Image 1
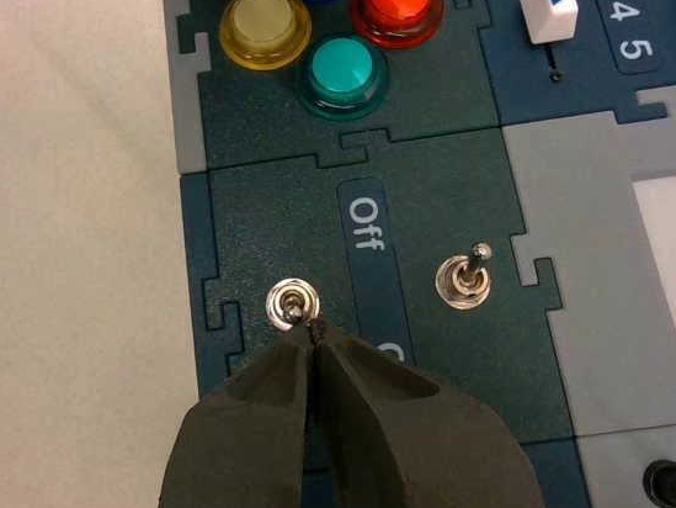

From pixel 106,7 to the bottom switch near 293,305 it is 23 centimeters.
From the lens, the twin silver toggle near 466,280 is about 17 centimeters away.
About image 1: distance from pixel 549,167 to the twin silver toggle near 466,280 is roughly 5 centimeters
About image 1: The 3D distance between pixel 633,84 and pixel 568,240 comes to 6 centimeters.
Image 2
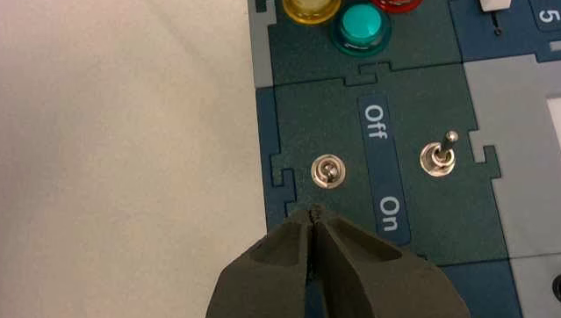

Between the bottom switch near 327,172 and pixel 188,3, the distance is 22 centimeters.
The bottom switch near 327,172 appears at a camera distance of 19 centimeters.
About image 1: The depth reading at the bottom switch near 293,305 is 17 centimeters.
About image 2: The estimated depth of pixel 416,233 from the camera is 18 centimeters.
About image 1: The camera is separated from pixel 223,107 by 18 centimeters.
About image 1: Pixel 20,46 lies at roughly 28 centimeters from the camera.
